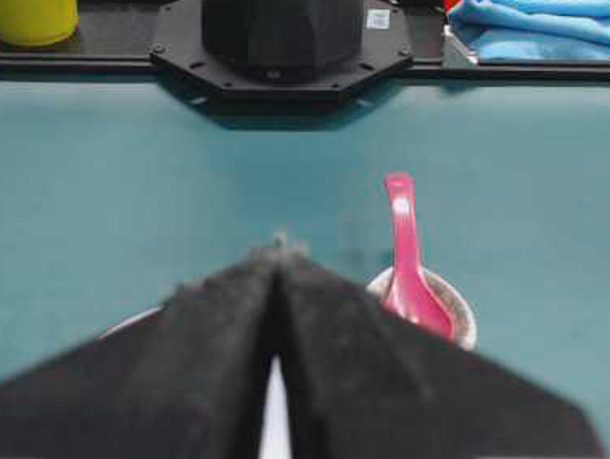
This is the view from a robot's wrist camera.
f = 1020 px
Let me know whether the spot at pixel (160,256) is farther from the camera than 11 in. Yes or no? yes
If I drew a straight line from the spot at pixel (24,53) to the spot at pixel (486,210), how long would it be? 16.1 in
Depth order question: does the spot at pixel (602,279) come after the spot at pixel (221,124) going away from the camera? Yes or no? no
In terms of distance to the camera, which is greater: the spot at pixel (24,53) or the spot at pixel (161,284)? the spot at pixel (24,53)
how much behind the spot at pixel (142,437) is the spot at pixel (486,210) 24.8 in
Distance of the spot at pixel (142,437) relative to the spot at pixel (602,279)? 23.8 in
